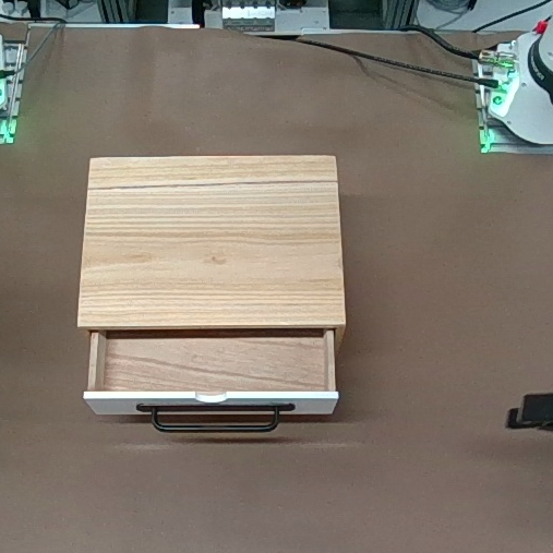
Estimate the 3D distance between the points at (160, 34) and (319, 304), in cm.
73.1
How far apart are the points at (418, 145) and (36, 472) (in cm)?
85.7
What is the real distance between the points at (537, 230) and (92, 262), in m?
0.753
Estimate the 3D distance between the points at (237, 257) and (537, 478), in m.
0.558
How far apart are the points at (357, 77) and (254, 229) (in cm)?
53.0
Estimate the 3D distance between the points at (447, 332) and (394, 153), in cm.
34.9
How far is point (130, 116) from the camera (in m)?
1.282
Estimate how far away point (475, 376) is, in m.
1.124
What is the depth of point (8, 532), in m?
1.045
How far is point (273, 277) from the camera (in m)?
0.937
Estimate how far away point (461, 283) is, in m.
1.176
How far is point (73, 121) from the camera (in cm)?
128.2
